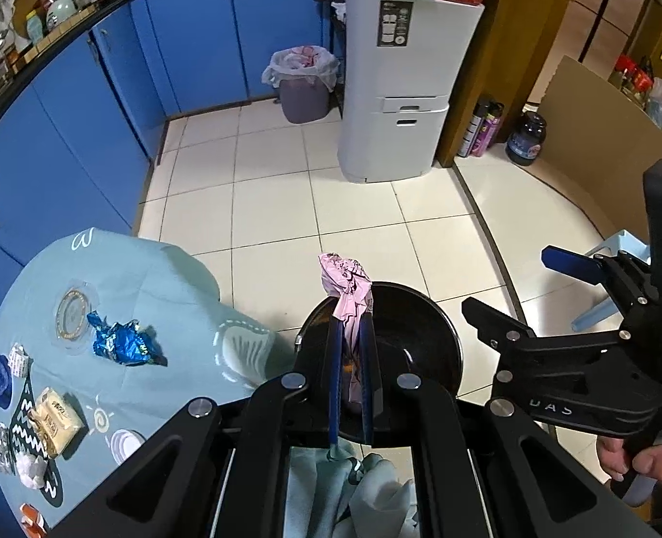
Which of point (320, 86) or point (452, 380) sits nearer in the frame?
point (452, 380)

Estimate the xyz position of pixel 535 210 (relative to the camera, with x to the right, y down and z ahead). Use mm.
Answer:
(822, -228, 984)

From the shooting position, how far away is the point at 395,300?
433 millimetres

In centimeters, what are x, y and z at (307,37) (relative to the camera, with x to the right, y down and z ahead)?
(-12.6, -101.5, 102.9)

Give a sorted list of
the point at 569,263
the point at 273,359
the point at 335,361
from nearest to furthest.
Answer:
1. the point at 335,361
2. the point at 569,263
3. the point at 273,359

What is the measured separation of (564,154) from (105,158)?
1849 mm

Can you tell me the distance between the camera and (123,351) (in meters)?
0.207

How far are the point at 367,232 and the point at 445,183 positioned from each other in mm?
405

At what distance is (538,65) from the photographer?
0.734 m

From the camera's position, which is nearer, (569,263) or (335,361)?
(335,361)

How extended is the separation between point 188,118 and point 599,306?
1950 millimetres

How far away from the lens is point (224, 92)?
3.983 ft

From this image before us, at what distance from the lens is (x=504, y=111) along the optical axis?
898 millimetres

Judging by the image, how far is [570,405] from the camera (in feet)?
0.273

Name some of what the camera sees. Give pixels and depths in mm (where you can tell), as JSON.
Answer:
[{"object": "blue foil wrapper", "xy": [123, 344], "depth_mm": 207}, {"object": "light green cloth", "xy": [158, 291], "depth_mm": 252}, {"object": "beige snack packet", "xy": [54, 419]}, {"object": "crumpled pink wrapper", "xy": [347, 281], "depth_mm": 127}, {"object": "white cabinet", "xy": [398, 87], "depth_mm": 718}, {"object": "lined purple bin", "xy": [303, 84], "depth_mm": 1045}]

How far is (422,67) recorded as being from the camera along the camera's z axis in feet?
2.145

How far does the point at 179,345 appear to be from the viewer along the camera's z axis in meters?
0.232

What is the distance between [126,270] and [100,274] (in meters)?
0.041
